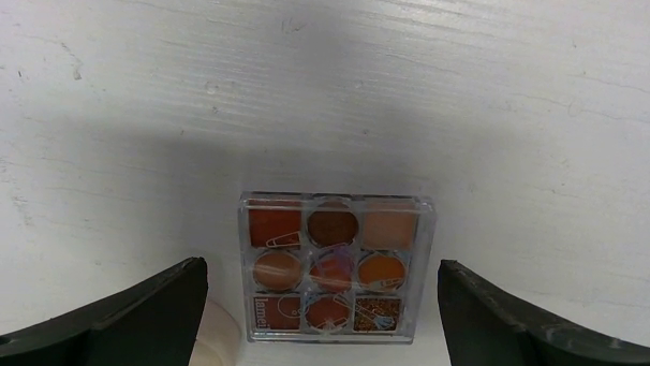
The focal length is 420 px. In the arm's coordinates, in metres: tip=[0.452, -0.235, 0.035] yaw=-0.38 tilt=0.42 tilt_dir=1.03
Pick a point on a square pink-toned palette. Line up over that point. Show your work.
Square pink-toned palette: at (333, 268)
Where the gripper would land: (319, 250)
Offset right in the picture ≈ 0.006 m
Offset up in the picture ≈ -0.009 m
Picture right, in the arm's axes = (cos(yaw), sin(yaw)) = (cos(-0.38), sin(-0.38)) = (0.929, -0.371)
Picture up, in the arm's axes = (-sin(yaw), cos(yaw)) = (0.371, 0.929)
Move = offset right · picture right + offset up · picture up = 0.006 · (0.929, -0.371) + (-0.009) · (0.371, 0.929) = (0.002, -0.011) m
Target = tip + move = (0.452, -0.235) + (0.002, -0.011) = (0.454, -0.246) m
Distance to move = √(0.002² + (-0.011)²) = 0.011 m
Lined up to begin with (within 0.02 m)? 0.011 < 0.02, so yes
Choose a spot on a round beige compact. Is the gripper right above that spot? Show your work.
Round beige compact: at (207, 356)
Where the gripper would land: (319, 250)
Offset right in the picture ≈ -0.047 m
Offset up in the picture ≈ -0.046 m
Picture right, in the arm's axes = (cos(yaw), sin(yaw)) = (cos(-0.38), sin(-0.38)) = (0.929, -0.371)
Picture up, in the arm's axes = (-sin(yaw), cos(yaw)) = (0.371, 0.929)
Move = offset right · picture right + offset up · picture up = -0.047 · (0.929, -0.371) + (-0.046) · (0.371, 0.929) = (-0.061, -0.025) m
Target = tip + move = (0.452, -0.235) + (-0.061, -0.025) = (0.391, -0.260) m
Distance to move = √((-0.061)² + (-0.025)²) = 0.066 m
Lined up (within 0.02 m)? 0.066 ≥ 0.02, so no
